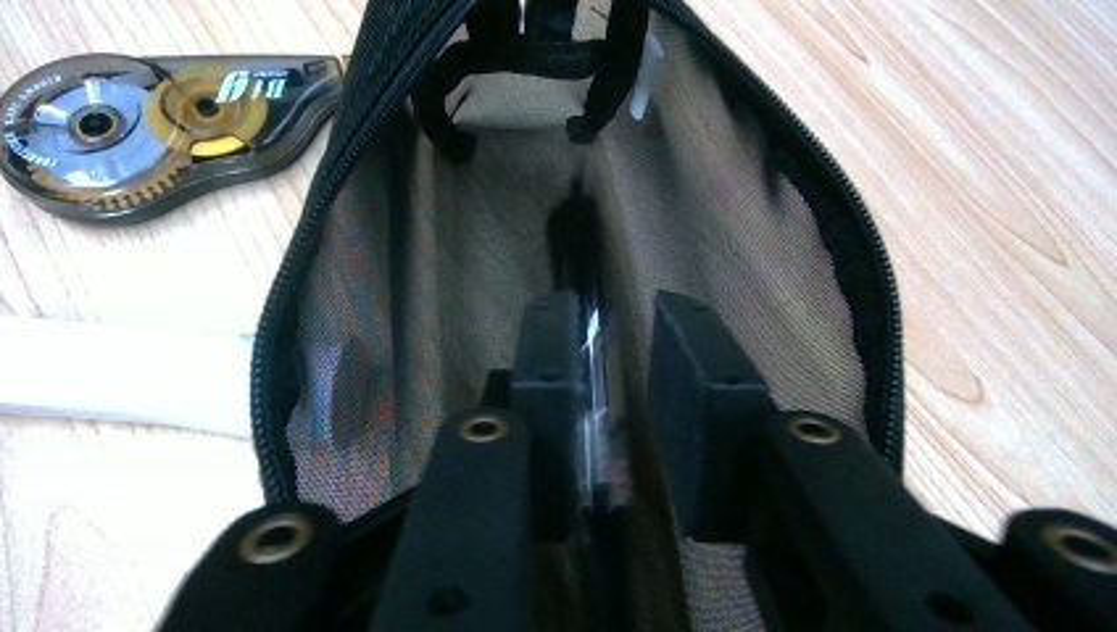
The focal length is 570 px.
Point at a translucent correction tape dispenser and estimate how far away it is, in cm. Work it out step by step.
Location: (143, 125)
Endpoints: (171, 59), (171, 206)
Apparent size = 206 − 59 = 147 px
Actual size ≈ 4.3 cm
Distance = focal length × actual size / apparent size = 570 × 4.3 / 147 = 16.7 cm
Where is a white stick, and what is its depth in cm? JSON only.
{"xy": [117, 377], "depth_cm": 14.2}
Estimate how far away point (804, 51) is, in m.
0.214
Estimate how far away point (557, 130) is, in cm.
18.2
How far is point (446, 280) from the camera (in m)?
0.156
